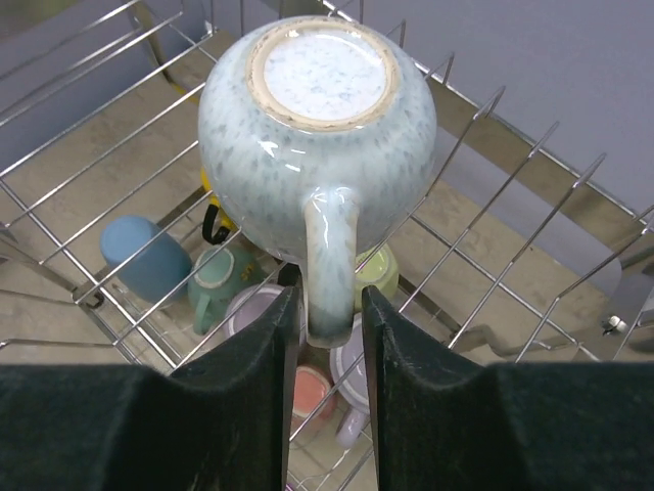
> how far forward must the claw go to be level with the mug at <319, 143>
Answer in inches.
Close to 0.9 inches.
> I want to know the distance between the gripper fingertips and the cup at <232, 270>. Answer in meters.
The gap is 0.308 meters.
